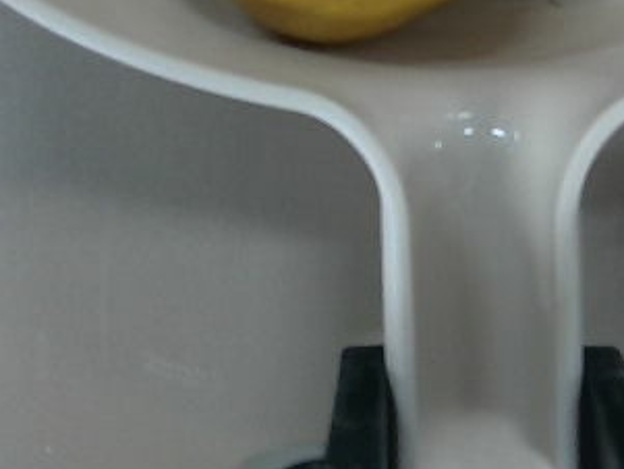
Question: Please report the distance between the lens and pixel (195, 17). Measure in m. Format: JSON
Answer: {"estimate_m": 0.183}

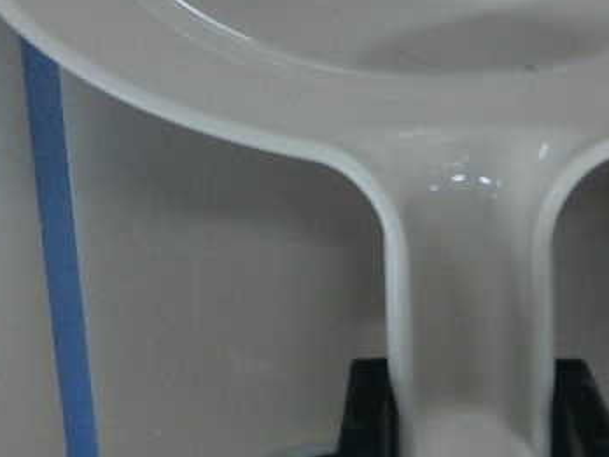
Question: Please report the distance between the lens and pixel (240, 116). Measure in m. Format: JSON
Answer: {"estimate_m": 0.161}

